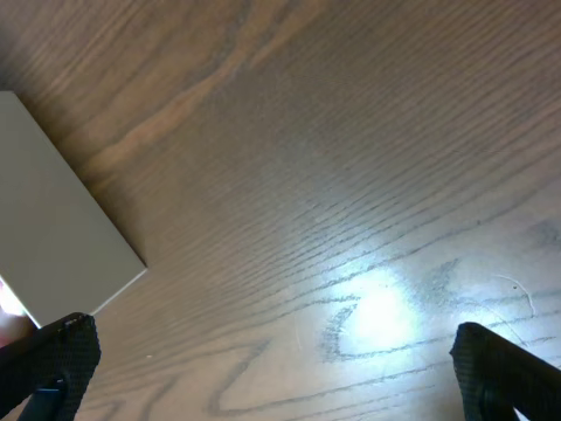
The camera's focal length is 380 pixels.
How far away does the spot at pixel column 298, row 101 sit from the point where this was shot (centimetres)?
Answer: 24.8
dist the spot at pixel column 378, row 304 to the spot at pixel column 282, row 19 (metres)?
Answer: 0.206
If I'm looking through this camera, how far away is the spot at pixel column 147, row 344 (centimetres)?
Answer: 35.4
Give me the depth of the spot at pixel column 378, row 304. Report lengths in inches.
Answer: 11.0
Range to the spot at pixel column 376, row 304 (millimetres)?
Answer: 280
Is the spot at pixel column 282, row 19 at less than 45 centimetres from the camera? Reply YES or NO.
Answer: YES
